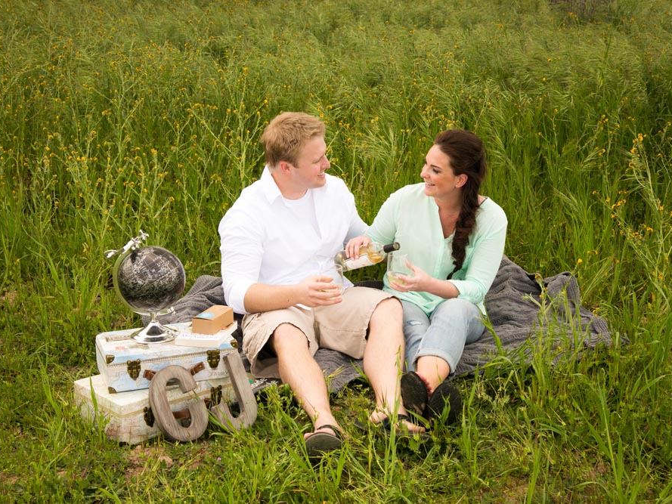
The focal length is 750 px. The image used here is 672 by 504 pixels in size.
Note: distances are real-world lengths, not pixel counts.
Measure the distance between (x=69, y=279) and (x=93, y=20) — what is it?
5438 millimetres

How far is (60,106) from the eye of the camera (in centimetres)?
550

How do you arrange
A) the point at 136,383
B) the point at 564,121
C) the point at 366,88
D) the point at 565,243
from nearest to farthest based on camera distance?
the point at 136,383 < the point at 565,243 < the point at 564,121 < the point at 366,88

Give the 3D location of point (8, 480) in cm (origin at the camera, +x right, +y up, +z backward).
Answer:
(-121, -85, -277)

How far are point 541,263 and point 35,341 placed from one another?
282 cm

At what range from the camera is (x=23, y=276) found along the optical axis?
449cm

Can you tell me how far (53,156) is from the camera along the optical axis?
524cm

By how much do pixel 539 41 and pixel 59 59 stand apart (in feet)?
15.2

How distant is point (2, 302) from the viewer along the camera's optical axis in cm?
424

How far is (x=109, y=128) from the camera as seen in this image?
18.6 feet

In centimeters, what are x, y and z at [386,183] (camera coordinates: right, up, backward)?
(32, 43, -474)

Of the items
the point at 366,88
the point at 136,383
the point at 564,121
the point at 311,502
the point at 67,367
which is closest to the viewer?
the point at 311,502

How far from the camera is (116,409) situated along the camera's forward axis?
2967 mm

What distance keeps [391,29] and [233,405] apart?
672cm

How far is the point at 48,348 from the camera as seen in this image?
3.77 m

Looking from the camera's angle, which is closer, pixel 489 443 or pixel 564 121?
pixel 489 443

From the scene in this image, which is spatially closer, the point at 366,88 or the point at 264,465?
the point at 264,465

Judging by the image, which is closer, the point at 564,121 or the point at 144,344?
the point at 144,344

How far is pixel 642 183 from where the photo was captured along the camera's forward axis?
3.84 m

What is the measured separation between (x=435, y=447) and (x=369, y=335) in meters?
0.79

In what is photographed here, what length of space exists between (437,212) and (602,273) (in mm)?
983

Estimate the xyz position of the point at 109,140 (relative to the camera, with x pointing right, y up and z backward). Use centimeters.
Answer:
(-167, 82, -552)

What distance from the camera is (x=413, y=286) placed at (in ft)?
11.1
